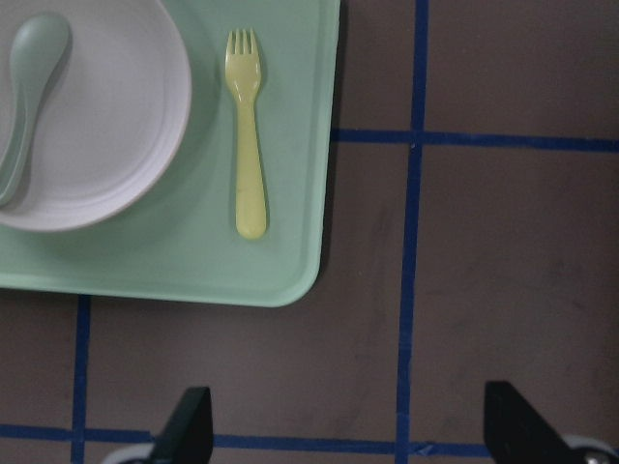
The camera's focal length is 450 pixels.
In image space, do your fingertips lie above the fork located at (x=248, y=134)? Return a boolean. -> false
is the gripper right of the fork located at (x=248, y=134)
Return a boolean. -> true
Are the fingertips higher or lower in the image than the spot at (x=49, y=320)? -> lower
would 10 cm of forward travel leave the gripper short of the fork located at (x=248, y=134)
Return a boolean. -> true
